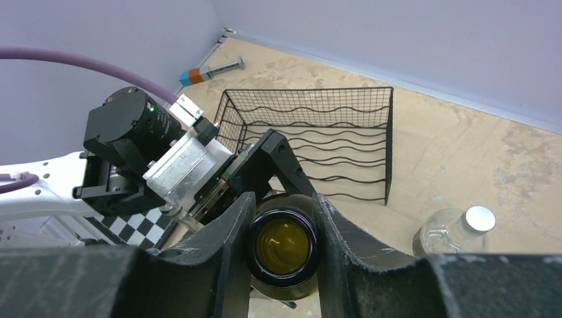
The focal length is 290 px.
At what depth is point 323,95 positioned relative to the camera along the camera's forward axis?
0.78m

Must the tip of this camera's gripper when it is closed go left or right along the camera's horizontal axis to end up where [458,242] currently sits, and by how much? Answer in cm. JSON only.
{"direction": "right", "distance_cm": 25.0}

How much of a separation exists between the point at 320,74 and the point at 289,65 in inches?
4.09

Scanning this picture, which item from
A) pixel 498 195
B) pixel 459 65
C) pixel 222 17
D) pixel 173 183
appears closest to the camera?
pixel 173 183

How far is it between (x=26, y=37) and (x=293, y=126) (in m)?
0.61

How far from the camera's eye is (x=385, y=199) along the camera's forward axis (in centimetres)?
61.3

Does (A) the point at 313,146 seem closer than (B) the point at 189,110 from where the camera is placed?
No

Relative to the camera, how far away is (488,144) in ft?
2.07

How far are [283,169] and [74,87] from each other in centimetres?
71.5

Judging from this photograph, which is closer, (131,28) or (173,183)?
(173,183)

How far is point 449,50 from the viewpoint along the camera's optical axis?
627 mm

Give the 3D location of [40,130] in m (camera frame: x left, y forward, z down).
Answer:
(0.589, 0.680, -0.078)

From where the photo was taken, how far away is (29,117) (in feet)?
2.14

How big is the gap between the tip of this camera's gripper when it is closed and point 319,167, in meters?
0.55

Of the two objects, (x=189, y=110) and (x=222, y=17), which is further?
(x=222, y=17)

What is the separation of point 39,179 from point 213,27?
0.85 m

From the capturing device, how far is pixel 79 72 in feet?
2.31

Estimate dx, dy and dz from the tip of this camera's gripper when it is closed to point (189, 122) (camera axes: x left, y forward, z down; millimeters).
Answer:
(64, 48, -53)

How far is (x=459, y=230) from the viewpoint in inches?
15.32

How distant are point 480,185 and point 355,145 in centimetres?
27.3

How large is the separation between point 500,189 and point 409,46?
0.37 m

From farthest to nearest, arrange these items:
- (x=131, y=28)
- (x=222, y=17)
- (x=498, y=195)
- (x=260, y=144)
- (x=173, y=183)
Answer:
(x=222, y=17), (x=131, y=28), (x=498, y=195), (x=260, y=144), (x=173, y=183)

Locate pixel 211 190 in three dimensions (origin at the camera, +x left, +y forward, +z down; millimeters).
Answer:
(62, 241, 23)

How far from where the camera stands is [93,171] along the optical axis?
306 mm

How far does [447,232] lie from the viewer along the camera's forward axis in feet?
1.41

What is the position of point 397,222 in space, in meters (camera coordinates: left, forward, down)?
(-0.232, 0.597, 0.123)

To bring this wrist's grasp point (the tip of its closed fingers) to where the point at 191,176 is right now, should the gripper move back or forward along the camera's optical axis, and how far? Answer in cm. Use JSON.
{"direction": "forward", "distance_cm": 4.6}
